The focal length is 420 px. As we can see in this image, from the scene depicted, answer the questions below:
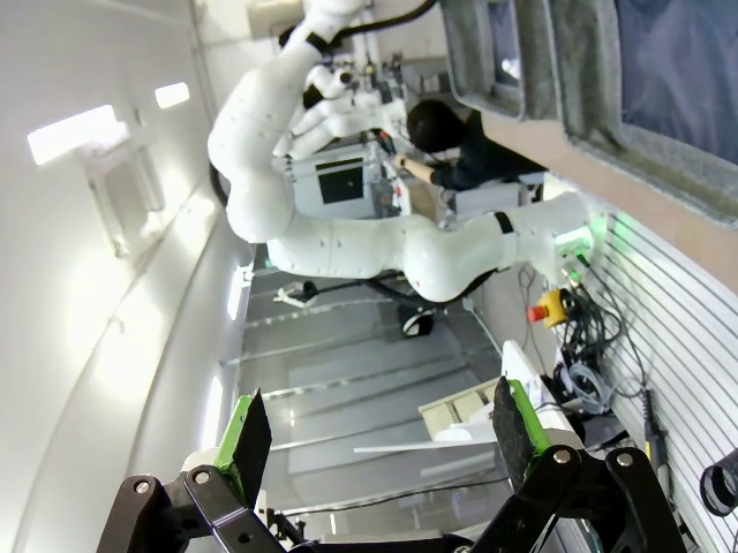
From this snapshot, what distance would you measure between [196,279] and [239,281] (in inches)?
33.69

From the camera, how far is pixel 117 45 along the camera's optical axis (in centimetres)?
258.0

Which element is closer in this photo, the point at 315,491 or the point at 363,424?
the point at 315,491

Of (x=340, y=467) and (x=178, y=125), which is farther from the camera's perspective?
(x=178, y=125)

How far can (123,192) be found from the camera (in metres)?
2.53

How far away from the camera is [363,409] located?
11.820ft

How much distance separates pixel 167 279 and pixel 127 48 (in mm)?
2051

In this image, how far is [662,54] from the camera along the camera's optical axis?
30.7 centimetres

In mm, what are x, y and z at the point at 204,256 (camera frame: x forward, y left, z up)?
(3710, 1498, 306)

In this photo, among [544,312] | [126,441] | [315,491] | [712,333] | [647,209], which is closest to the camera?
[647,209]

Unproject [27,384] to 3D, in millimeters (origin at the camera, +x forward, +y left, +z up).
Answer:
(1349, 1452, -406)

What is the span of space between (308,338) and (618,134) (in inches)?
153.00

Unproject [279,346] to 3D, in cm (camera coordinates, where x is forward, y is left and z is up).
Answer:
(408.7, 85.8, -56.2)

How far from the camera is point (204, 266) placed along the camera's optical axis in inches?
143.88

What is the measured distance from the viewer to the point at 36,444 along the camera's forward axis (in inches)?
50.96

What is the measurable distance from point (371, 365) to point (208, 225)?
6.876ft

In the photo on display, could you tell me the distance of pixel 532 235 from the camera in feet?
2.55

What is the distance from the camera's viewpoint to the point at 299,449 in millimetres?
3363

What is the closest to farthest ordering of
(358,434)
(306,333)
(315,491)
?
(315,491) → (358,434) → (306,333)

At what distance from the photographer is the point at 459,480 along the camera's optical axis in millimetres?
2987

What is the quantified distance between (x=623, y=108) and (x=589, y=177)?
0.14m

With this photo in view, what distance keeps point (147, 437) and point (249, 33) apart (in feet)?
15.62

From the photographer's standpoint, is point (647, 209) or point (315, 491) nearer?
point (647, 209)
